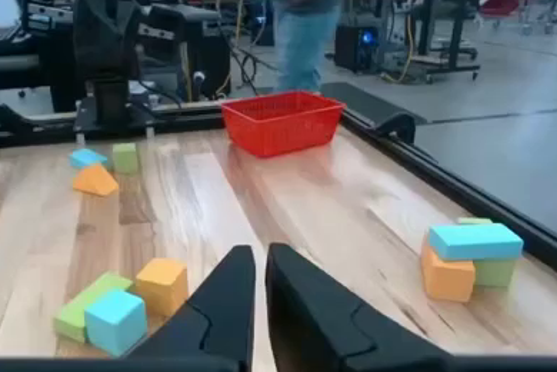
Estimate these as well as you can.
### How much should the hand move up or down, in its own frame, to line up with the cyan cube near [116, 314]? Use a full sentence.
For the arm to point straight at the cyan cube near [116, 314], its up/down shift in the gripper's own frame is 5.3 inches down.

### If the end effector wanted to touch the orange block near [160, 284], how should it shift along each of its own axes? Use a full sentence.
The hand-frame displacement from the fingertips to the orange block near [160, 284] is 2.0 inches left, 5.1 inches down and 7.8 inches forward.

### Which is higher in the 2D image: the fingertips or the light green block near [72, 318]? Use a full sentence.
The fingertips are higher in the 2D image.

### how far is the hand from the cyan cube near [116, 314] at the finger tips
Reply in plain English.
Distance from the fingertips to the cyan cube near [116, 314]: 8.9 inches.

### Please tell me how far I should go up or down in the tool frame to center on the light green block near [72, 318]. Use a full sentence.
In the end effector's frame, the vertical correction needed to align with the light green block near [72, 318] is 5.8 inches down.

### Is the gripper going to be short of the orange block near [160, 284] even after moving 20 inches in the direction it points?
no

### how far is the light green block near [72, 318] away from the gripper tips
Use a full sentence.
The light green block near [72, 318] lies roughly 10.1 inches from the fingertips.

